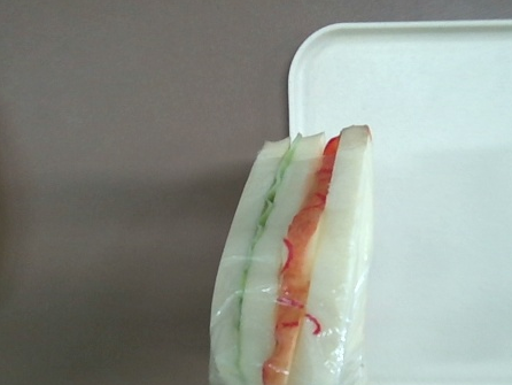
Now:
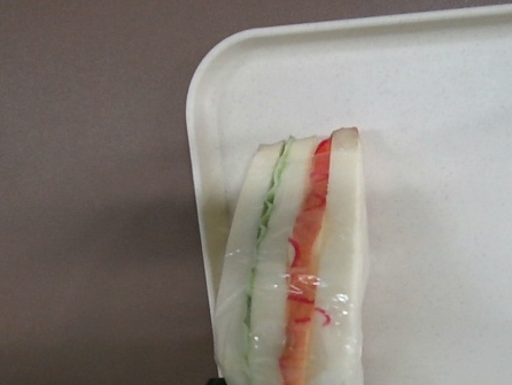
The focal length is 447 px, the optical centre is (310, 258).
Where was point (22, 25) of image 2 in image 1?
[167, 9]
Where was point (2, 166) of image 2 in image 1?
[139, 112]
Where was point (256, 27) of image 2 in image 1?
[340, 22]
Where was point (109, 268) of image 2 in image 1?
[214, 192]
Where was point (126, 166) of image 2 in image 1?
[235, 117]
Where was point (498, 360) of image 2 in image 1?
[489, 266]
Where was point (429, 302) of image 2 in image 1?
[445, 224]
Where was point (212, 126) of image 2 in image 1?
[303, 91]
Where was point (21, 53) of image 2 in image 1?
[163, 29]
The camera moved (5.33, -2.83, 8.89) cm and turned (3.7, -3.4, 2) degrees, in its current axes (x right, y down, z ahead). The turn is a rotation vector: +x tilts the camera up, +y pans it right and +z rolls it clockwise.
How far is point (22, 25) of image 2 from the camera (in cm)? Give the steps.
Same point in image 1: (167, 9)
Lens distortion: small
With the camera's turn undone = (167, 9) rotated by (-3.7, 3.4, -2) degrees = (192, 54)
Shift in x = 192 - 22 = 170 px
Pixels from centre = 192 - 310 = -118 px
Depth = (focal length * move right - pixels from centre * move ahead) / shift = (447 * 5.33 - (-118) * 8.89) / 170 = (2382.51 - (-1049.02)) / 170 = 3431.53 / 170 = 20.2 cm
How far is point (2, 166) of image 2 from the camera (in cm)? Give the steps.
Same point in image 1: (139, 112)
Lens distortion: small
With the camera's turn undone = (139, 112) rotated by (-3.7, 3.4, -2) degrees = (167, 151)
Shift in x = 167 - 2 = 165 px
Pixels from centre = 167 - 310 = -143 px
Depth = (focal length * move right - pixels from centre * move ahead) / shift = (447 * 5.33 - (-143) * 8.89) / 165 = (2382.51 - (-1271.27)) / 165 = 3653.78 / 165 = 22.1 cm
